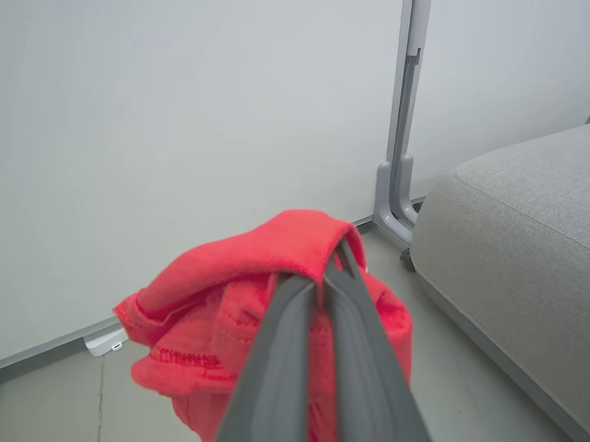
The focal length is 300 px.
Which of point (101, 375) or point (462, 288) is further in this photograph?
point (101, 375)

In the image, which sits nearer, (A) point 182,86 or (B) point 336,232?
(B) point 336,232

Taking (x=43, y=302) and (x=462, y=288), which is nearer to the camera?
(x=462, y=288)

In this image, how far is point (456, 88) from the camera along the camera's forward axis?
2.434 ft

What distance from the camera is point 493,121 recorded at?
885 millimetres

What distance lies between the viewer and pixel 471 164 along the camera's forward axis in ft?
1.726

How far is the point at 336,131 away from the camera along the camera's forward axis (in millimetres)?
654

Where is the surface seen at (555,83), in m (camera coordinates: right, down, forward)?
(0.907, -0.483, 0.921)

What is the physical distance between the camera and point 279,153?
0.624 m

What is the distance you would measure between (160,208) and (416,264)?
522 mm

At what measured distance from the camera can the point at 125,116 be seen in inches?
18.84

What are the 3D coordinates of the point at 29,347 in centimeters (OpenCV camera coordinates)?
(-50.4, 24.0, 60.9)

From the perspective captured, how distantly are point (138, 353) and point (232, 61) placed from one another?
615mm

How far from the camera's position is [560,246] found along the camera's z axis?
353 mm

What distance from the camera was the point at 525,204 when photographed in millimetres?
405

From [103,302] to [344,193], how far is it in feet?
1.868

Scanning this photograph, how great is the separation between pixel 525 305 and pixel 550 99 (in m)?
0.991

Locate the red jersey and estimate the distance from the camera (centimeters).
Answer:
[242,294], 8.9 centimeters
